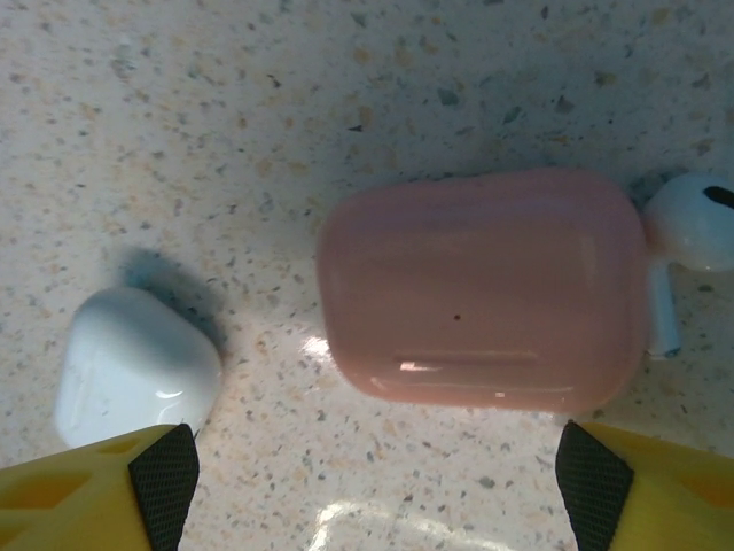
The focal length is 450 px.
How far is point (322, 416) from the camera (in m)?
0.123
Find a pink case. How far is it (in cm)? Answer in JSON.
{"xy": [482, 305], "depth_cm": 7.7}
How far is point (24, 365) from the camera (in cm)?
16.5
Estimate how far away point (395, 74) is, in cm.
8.9
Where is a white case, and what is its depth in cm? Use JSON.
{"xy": [137, 369], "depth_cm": 11.3}
